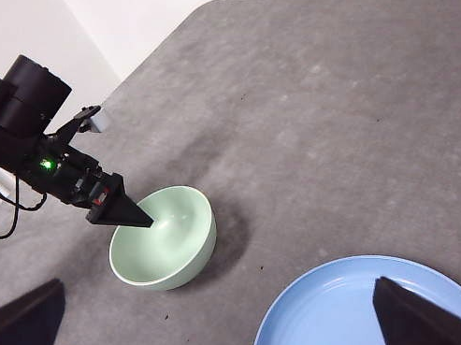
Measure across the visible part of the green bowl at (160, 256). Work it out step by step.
Real size ≈ 13.2 cm
Edge pixels: (129, 283), (204, 196)
Size in pixels = √((204 - 129)² + (283 - 196)²) = 115 px
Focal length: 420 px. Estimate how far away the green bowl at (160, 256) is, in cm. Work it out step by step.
Depth = focal length · real size / size in pixels = 420 · 13.2 / 115 = 48.2 cm
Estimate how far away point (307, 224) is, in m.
0.477
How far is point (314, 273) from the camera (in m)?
0.411
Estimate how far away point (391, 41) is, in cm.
62.1
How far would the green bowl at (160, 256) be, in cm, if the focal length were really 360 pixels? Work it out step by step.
Depth = focal length · real size / size in pixels = 360 · 13.2 / 115 = 41.3 cm
